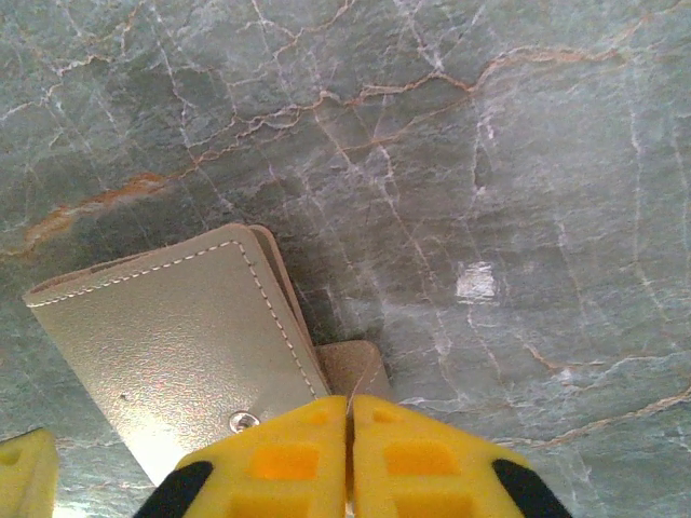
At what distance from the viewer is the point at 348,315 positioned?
0.396 ft

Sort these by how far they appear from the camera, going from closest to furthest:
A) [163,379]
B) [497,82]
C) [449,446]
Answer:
1. [449,446]
2. [497,82]
3. [163,379]

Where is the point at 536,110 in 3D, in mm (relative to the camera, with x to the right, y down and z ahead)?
(41, -32, 92)

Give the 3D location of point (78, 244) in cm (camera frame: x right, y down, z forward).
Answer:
(-8.1, -0.3, 12.5)

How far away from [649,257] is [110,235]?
144 millimetres

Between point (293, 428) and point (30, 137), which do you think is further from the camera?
point (30, 137)

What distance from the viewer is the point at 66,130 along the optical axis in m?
0.11

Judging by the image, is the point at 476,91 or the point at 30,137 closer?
the point at 476,91

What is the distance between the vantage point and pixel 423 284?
0.371 ft

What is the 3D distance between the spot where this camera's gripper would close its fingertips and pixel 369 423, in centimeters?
1.8

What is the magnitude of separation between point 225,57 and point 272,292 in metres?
0.06

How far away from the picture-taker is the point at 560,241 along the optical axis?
0.10 m

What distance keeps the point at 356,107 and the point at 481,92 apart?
0.03 m

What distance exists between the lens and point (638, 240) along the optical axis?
10.0 centimetres

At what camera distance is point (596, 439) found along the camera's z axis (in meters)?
0.13

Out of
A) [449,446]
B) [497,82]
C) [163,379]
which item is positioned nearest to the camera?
[449,446]

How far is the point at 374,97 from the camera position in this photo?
0.10 m

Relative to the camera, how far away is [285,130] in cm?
10.2

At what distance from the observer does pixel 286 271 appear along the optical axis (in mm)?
112

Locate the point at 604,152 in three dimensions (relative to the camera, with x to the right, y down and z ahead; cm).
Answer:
(5.7, -2.3, 9.4)

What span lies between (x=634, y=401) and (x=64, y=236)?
0.17 metres

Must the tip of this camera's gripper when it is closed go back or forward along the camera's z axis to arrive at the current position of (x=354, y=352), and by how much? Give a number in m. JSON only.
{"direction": "forward", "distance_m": 0.027}

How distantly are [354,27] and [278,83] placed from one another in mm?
21

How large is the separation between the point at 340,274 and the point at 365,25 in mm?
61

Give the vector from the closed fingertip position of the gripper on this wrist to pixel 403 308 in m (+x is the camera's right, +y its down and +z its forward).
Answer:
(0.014, -0.021, 0.024)

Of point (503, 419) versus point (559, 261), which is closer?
point (559, 261)

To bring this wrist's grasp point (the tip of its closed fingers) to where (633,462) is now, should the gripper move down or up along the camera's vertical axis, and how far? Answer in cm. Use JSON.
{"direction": "down", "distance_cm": 2.8}
